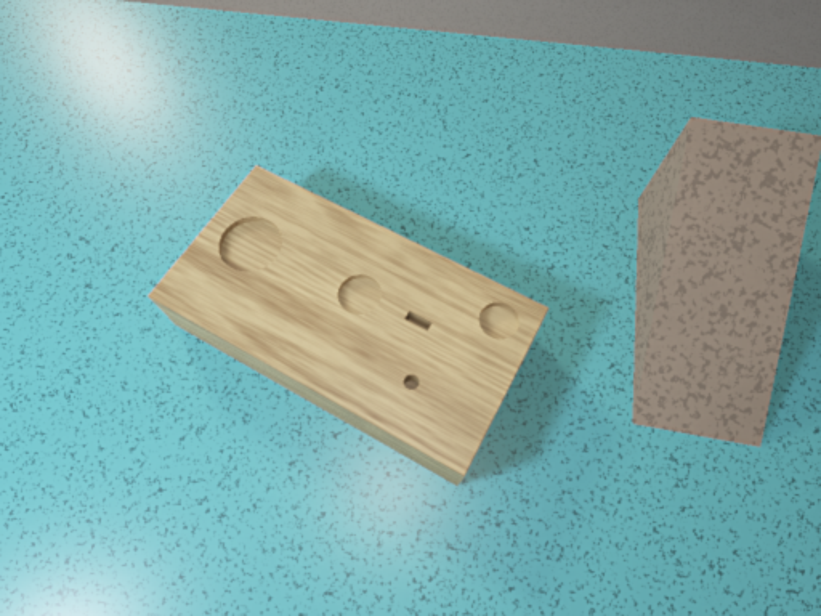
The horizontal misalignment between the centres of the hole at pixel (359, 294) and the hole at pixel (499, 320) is 77 mm.
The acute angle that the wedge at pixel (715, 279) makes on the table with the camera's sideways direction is 79 deg.
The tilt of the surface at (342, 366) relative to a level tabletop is 0 deg.
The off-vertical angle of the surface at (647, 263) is 0 deg.
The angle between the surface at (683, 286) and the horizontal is 27 deg.
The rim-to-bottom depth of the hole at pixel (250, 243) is 5 mm.
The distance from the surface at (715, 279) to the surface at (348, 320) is 208 mm.
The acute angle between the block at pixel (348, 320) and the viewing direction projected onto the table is 62 deg.
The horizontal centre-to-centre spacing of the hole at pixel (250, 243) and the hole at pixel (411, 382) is 123 mm.
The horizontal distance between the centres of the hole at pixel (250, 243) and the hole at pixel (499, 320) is 147 mm.
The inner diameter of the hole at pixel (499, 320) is 22 mm.
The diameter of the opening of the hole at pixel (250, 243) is 36 mm.
